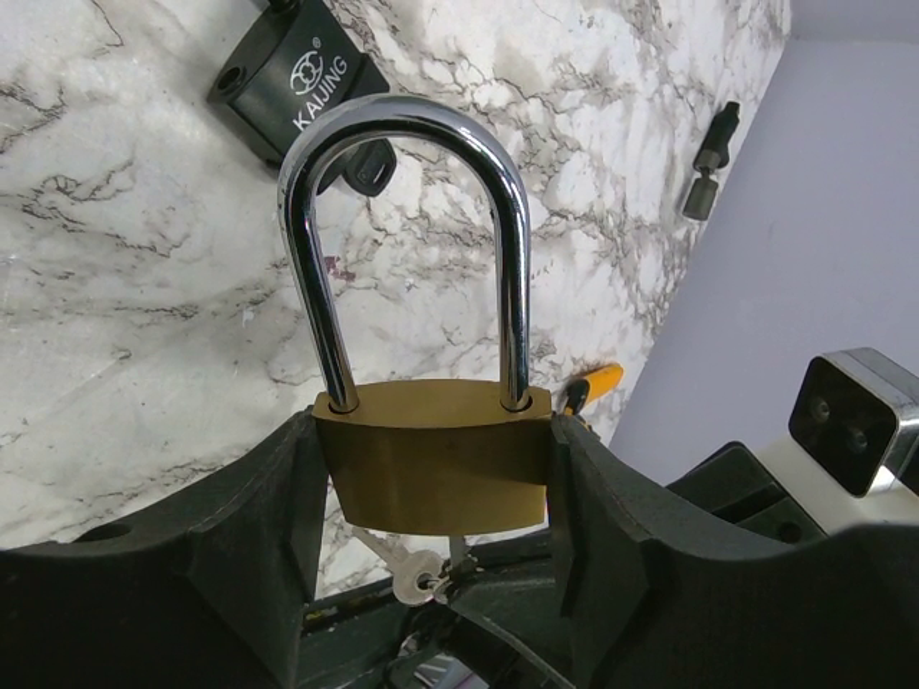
Do you know how wide the brass padlock at column 432, row 458 is in m? No need to be exact.
0.04
